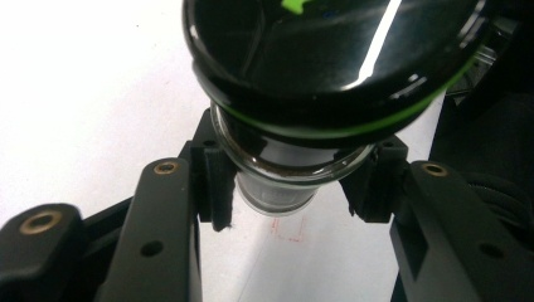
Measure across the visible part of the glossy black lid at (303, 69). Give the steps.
Actual size ≈ 5.4 cm
Edges: (195, 69), (461, 69)
Size in the image = 461 - 195 = 266 px
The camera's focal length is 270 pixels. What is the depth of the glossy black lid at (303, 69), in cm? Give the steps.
Depth = focal length · actual size / size in the image = 270 · 5.4 / 266 = 5.5 cm
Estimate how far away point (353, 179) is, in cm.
10.1
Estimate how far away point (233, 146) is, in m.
0.086
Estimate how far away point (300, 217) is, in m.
0.227
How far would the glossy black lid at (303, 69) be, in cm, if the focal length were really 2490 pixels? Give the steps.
Depth = focal length · actual size / size in the image = 2490 · 5.4 / 266 = 50.5 cm
